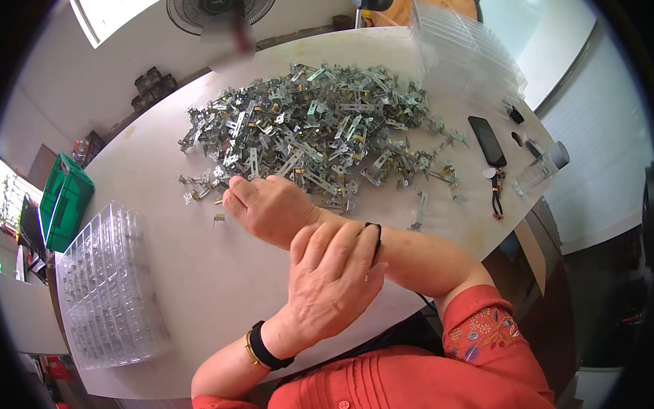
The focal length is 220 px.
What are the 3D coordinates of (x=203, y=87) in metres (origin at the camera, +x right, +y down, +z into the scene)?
(-0.409, -0.400, 0.579)

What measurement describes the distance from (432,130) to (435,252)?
14.43 inches

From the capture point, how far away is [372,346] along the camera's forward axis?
320 mm

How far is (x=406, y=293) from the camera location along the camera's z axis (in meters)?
0.351

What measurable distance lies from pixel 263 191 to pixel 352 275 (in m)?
0.144

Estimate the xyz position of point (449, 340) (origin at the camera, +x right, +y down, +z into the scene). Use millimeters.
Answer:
(152, 165, 203)

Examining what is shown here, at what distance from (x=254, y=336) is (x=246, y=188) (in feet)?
0.619

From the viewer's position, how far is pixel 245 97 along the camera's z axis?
479 millimetres

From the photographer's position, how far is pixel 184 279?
1.165ft

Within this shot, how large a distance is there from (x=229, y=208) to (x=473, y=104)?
0.708m

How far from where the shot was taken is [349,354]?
31.9cm

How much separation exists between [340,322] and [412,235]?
141 millimetres

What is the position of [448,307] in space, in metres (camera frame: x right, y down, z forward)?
(0.160, 0.132, 0.232)

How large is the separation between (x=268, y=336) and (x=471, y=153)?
0.590 metres

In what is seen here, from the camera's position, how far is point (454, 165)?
1.516ft

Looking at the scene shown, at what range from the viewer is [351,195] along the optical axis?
388 mm

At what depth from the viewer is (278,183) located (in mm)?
269

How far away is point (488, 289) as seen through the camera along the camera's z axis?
0.210 m
